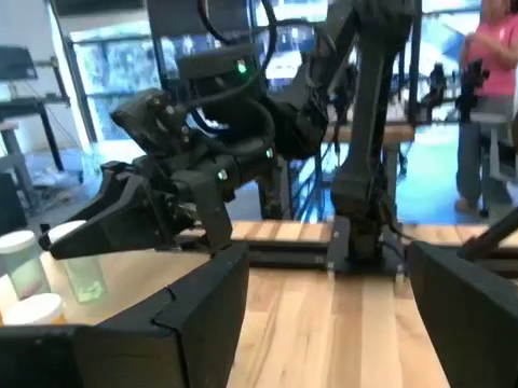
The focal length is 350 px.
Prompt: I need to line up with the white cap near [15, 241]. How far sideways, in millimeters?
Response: It's 238 mm to the left.

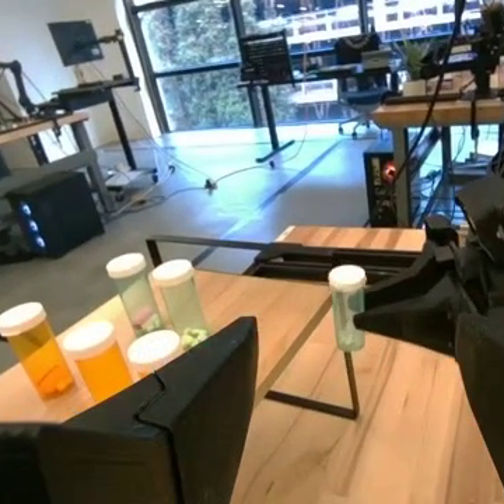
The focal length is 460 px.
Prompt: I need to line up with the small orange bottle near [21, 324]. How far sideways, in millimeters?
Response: It's 192 mm to the left.

